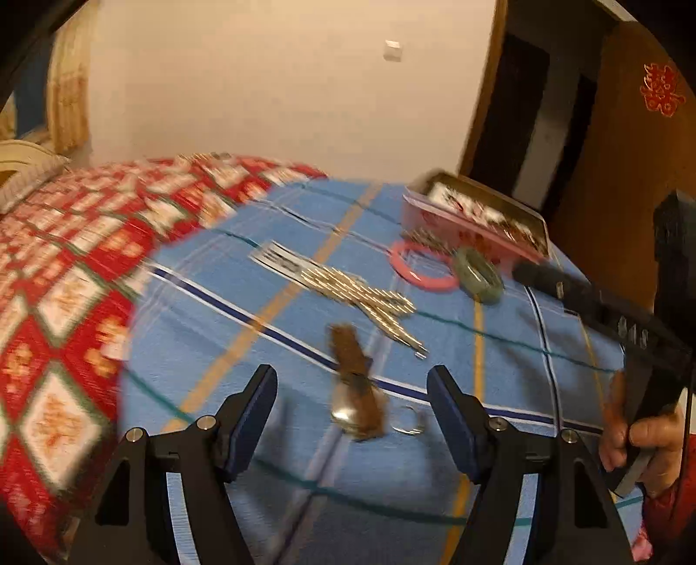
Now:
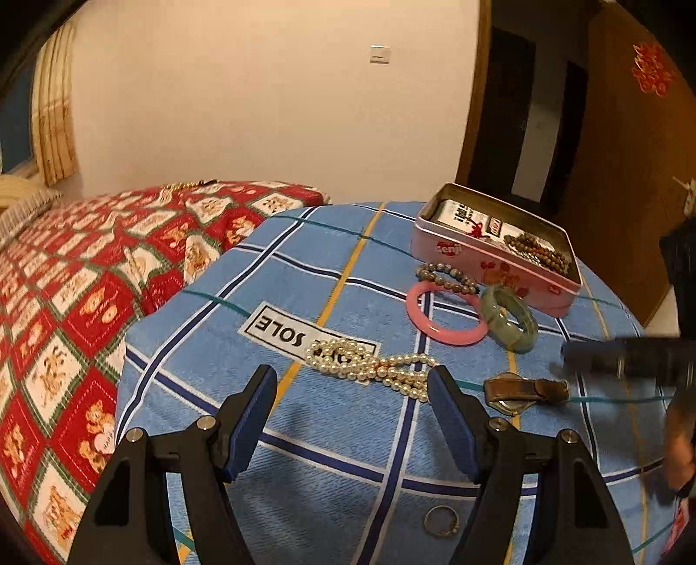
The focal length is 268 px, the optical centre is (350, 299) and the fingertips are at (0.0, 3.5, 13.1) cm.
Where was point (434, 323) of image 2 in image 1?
[412, 271]
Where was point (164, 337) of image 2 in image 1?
[187, 257]
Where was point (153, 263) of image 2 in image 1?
[173, 212]
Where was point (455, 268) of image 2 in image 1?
[435, 235]
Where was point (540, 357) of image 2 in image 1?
[505, 311]
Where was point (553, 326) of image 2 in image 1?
[520, 290]
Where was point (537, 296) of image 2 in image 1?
[506, 265]
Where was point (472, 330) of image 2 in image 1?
[443, 279]
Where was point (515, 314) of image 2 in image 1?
[485, 275]
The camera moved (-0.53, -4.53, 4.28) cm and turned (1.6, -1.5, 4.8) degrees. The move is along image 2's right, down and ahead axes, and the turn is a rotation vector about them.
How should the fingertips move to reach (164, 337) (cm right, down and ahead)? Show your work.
Same point in image 1: (187, 257)
Lens distortion: too large to triangulate
Depth by eye ~ 15.2 cm
Right of the camera ~ -12.9 cm
Down from the camera ~ 2.7 cm
From the fingertips = (right, down, depth) - fingertips = (-12.9, 2.7, 15.2) - (0.0, 3.5, 13.1) = (-12.9, -0.8, 2.1) cm
Between the fingers? no
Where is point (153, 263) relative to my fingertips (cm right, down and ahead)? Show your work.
Same point in image 1: (173, 212)
Lens distortion: too large to triangulate
Depth by eye ~ 24.7 cm
Right of the camera ~ -22.9 cm
Down from the camera ~ -4.2 cm
From the fingertips = (right, down, depth) - fingertips = (-22.9, -4.2, 24.7) - (0.0, 3.5, 13.1) = (-22.9, -7.7, 11.6) cm
Between the fingers? no
